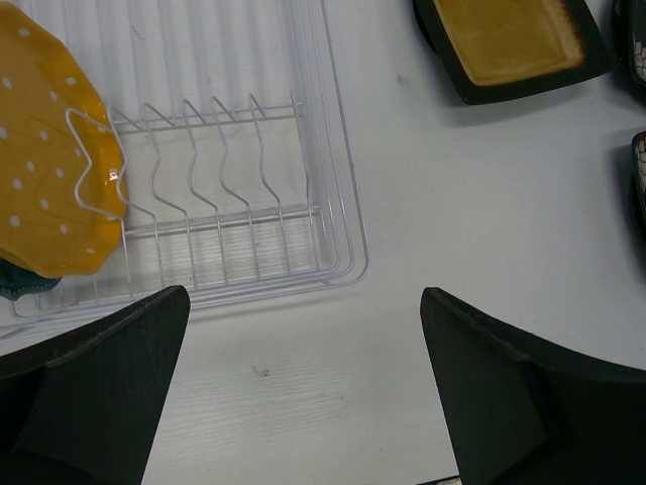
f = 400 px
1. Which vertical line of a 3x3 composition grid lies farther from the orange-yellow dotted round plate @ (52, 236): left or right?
right
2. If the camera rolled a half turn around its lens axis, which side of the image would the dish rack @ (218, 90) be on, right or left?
right
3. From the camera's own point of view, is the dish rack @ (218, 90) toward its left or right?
left
